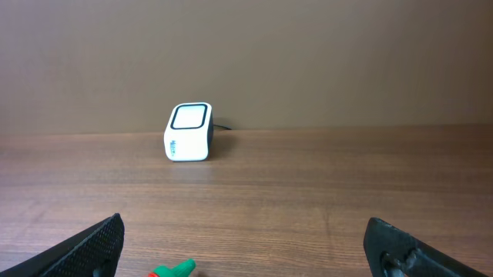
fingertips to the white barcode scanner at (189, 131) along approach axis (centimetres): 38.6
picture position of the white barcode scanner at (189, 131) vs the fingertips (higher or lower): higher
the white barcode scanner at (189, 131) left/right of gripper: left
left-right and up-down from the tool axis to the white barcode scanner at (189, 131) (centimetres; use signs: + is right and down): [-11.3, 12.6]
